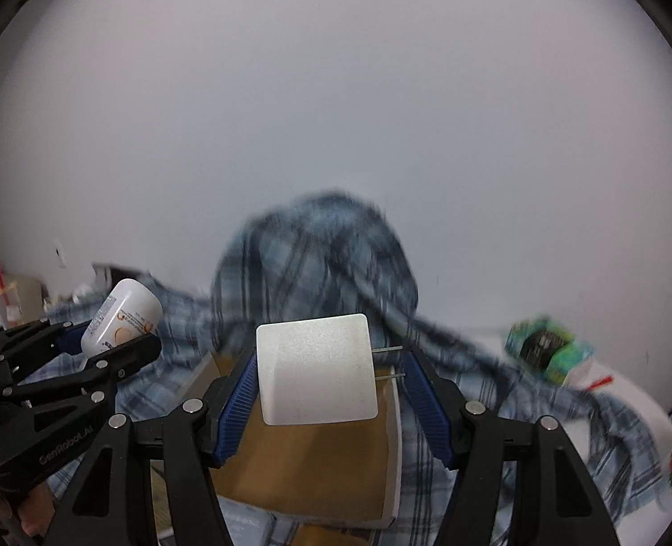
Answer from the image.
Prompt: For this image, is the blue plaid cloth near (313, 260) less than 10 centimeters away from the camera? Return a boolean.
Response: false

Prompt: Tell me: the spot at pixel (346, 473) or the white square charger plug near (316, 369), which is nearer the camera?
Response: the white square charger plug near (316, 369)

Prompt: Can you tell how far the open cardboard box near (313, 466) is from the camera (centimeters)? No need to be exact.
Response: 23 centimeters

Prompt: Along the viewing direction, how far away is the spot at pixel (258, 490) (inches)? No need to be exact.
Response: 8 inches

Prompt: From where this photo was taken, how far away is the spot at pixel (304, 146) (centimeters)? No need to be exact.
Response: 39 centimeters

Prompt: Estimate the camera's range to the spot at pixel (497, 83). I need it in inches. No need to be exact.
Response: 12 inches

